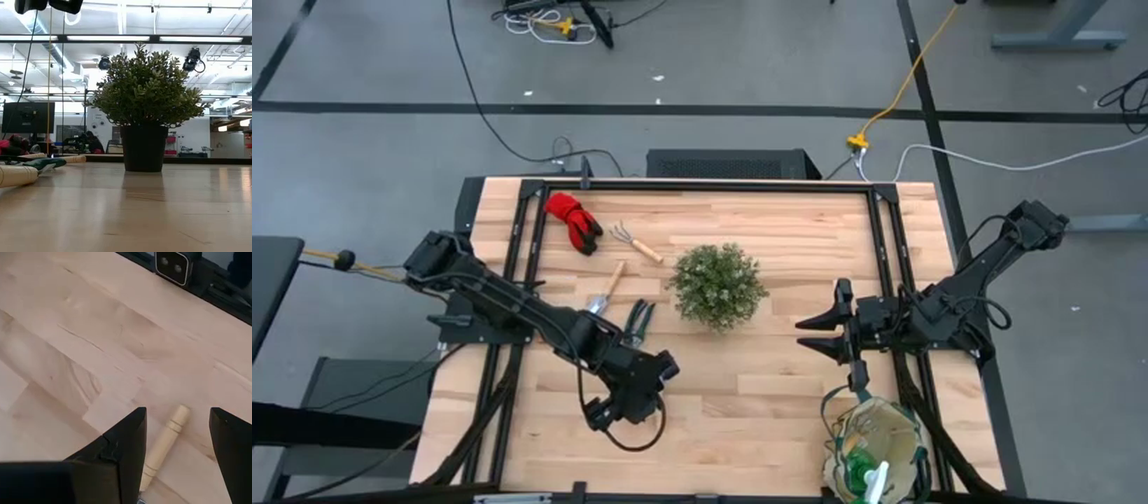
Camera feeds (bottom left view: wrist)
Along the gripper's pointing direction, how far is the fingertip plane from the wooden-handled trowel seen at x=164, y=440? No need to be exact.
About 9 centimetres.
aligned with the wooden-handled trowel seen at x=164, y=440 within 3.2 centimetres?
Nope.
